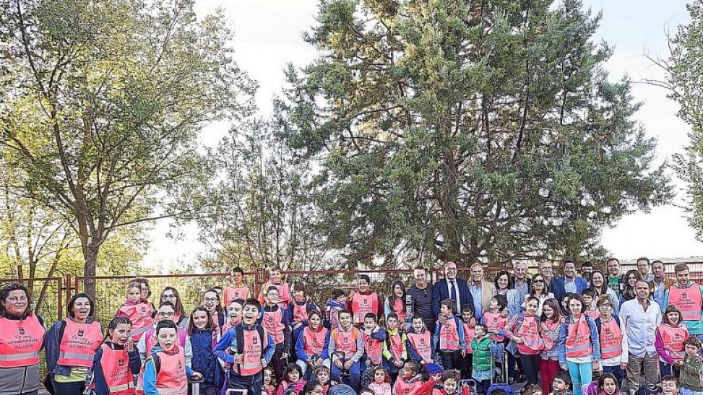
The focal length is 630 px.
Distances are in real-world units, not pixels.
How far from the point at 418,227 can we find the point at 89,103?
8415 millimetres

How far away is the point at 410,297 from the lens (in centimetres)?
910

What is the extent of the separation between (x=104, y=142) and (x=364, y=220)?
268 inches

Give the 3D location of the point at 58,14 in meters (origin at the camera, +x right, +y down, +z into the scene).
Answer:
(-6.87, -4.31, 15.10)

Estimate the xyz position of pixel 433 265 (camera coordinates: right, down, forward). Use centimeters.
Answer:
(203, 167, 1533)

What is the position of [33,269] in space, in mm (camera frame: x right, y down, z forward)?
(-10580, 2413, 21275)

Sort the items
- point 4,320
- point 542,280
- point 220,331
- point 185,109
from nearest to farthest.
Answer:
point 4,320, point 220,331, point 542,280, point 185,109

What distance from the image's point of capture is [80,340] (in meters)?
6.30

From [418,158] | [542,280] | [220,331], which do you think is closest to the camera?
[220,331]

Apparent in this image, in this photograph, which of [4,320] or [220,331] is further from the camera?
[220,331]

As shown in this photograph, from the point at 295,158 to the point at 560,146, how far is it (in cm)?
691

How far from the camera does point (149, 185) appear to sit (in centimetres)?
1874

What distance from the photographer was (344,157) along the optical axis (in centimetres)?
1573

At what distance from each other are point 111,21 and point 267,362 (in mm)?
12475

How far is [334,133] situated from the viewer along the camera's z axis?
1641 cm

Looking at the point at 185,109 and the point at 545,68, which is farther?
the point at 185,109

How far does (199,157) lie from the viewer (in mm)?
18368

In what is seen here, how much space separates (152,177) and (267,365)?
1109 cm

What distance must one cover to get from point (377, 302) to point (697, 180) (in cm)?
1256

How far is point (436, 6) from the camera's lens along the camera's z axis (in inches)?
590

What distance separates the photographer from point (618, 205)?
49.0 ft

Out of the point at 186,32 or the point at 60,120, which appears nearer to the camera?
the point at 60,120

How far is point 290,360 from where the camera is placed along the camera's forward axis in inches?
334
